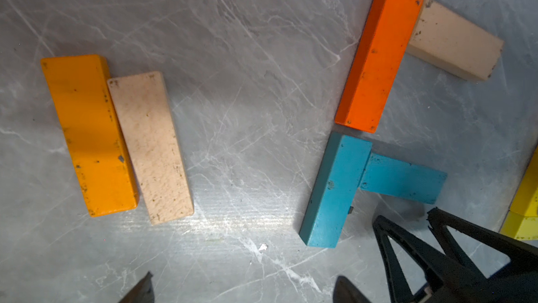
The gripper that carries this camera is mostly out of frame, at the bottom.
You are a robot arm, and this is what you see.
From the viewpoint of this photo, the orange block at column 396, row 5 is 0.152 meters away.
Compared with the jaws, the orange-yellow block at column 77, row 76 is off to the left.
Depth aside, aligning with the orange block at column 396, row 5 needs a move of 0.101 meters to the right and 0.105 meters up.
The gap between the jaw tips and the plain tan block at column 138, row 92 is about 0.112 meters.
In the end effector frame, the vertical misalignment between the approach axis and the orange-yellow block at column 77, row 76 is 0.070 meters up.
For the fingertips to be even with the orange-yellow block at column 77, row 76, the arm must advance 0.066 meters.
